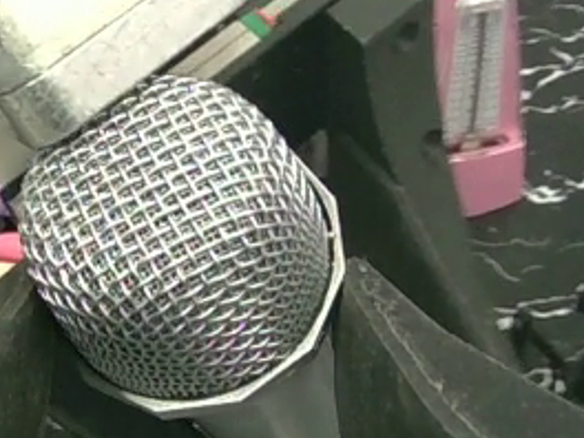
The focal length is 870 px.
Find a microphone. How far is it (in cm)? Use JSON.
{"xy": [182, 240], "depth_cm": 11.4}
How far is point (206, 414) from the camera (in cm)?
12.9
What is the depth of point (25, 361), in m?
0.112
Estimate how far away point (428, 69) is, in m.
0.193
